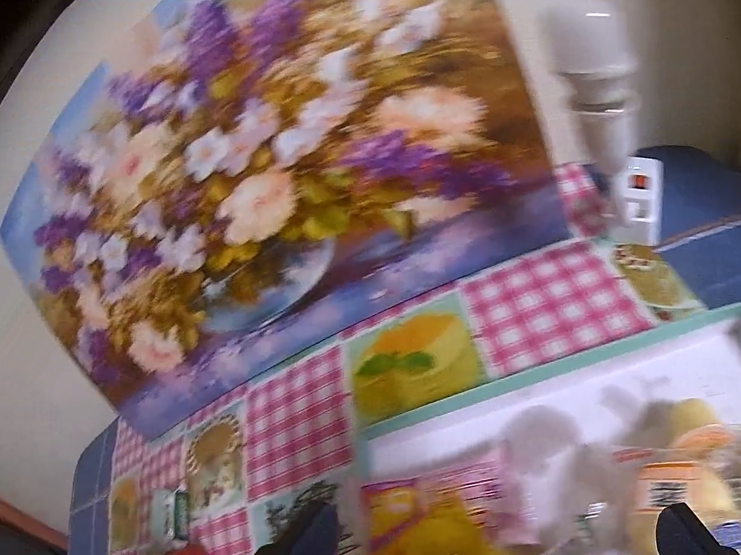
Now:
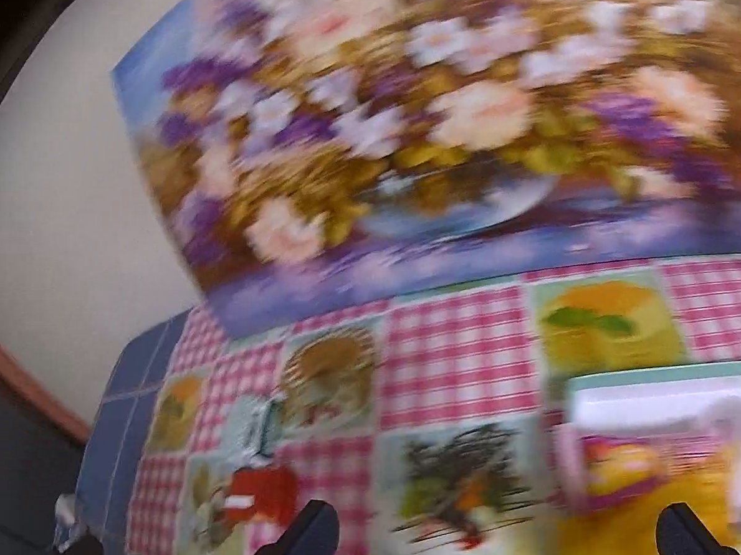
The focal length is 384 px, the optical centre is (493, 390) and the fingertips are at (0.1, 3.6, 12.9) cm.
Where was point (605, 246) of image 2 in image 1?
[403, 285]
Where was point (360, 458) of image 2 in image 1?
[241, 527]
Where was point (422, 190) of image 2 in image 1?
[235, 287]
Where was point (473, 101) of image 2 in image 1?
[247, 198]
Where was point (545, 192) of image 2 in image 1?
[330, 256]
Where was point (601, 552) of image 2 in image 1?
out of view
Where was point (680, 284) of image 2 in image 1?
[482, 300]
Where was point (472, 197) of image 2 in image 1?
[273, 281]
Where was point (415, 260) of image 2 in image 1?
[253, 345]
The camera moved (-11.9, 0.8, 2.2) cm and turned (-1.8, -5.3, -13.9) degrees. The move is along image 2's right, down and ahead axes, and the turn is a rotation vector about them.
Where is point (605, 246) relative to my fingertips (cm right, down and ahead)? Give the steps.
In image 1: (403, 285)
Lens distortion: too large to triangulate
Estimated depth ≈ 30.4 cm
Right of the camera ≈ 9.6 cm
Down from the camera ≈ -12.4 cm
From the fingertips = (right, down, depth) - fingertips = (9.6, -12.4, 30.4) - (0.1, 3.6, 12.9) = (9.5, -16.0, 17.5) cm
Between the fingers? no
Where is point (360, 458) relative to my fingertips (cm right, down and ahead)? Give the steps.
In image 1: (241, 527)
Lens distortion: too large to triangulate
Estimated depth ≈ 26.8 cm
Right of the camera ≈ -9.9 cm
Down from the camera ≈ 5.0 cm
From the fingertips = (right, down, depth) - fingertips = (-9.9, 5.0, 26.8) - (0.1, 3.6, 12.9) = (-10.0, 1.4, 13.9) cm
Between the fingers? no
